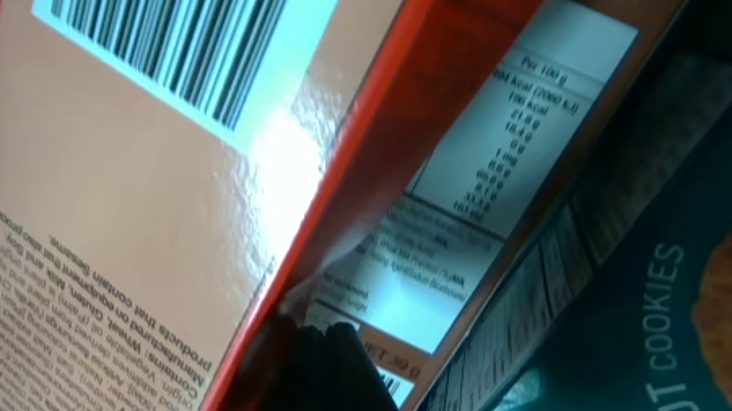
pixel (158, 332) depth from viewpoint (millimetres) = 78
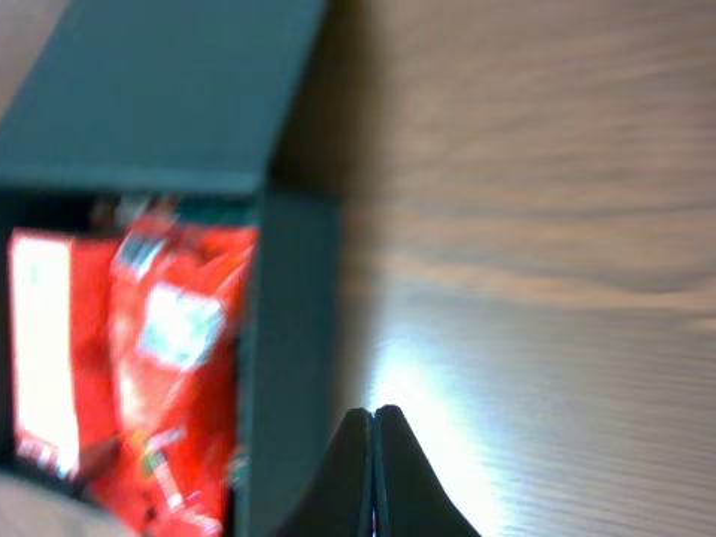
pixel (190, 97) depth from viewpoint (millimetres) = 243
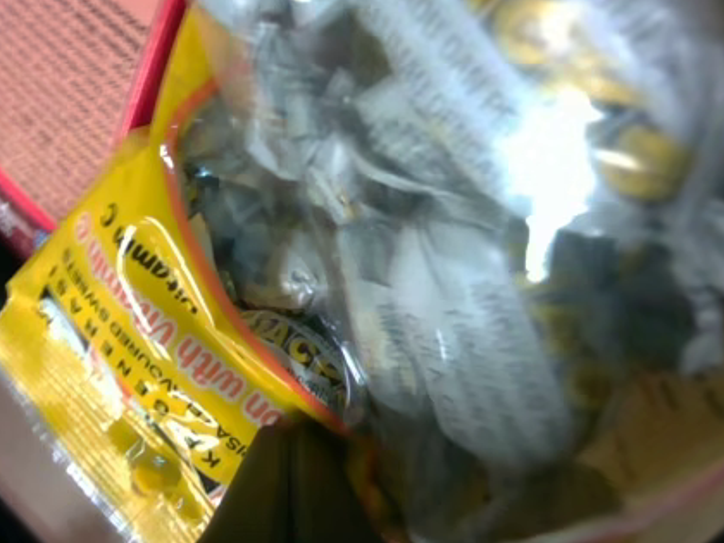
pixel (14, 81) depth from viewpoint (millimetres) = 113
